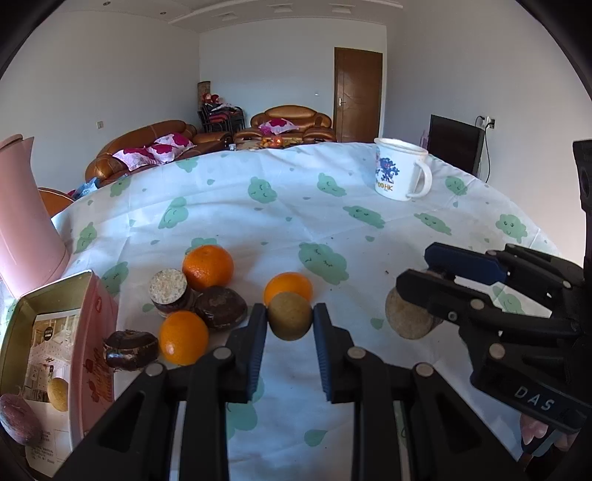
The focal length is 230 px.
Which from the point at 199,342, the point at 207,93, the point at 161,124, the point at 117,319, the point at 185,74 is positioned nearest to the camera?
the point at 199,342

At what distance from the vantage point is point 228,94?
3420 millimetres

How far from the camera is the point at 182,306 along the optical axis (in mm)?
156

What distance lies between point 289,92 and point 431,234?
13.792 feet

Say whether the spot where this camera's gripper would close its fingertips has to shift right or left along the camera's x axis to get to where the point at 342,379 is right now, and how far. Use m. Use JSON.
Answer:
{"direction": "right", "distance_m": 0.019}

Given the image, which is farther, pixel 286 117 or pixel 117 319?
pixel 286 117

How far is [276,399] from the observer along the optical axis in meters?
0.123

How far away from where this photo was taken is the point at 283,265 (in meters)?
0.223

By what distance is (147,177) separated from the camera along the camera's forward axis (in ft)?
1.058

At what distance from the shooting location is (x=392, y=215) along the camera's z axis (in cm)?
30.9

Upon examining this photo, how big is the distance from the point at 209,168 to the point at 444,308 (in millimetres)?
380

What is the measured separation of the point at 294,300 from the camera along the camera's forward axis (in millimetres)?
116

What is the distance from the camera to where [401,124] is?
9.248ft

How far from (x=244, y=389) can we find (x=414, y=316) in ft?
0.331

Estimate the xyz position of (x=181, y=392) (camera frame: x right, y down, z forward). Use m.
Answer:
(-0.038, 0.049, 0.062)

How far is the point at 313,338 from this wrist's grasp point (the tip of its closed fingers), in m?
0.044

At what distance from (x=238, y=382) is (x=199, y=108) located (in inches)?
178.51

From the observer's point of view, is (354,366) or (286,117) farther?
(286,117)

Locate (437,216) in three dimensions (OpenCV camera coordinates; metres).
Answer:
(0.245, -0.061, 0.315)

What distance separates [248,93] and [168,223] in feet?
14.096

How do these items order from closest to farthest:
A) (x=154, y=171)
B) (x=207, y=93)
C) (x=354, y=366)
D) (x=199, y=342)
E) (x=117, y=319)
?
(x=354, y=366) < (x=199, y=342) < (x=117, y=319) < (x=154, y=171) < (x=207, y=93)

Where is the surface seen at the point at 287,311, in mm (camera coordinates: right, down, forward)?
(-1, 29, 112)

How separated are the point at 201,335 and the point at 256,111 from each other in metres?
4.426

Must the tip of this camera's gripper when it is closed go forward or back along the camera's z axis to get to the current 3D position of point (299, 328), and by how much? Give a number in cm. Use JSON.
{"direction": "back", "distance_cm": 2.1}

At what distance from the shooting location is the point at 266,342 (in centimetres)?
15.7

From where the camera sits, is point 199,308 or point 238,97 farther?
point 238,97

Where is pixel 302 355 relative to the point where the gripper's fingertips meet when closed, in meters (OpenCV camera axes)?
(0.009, 0.037, 0.018)
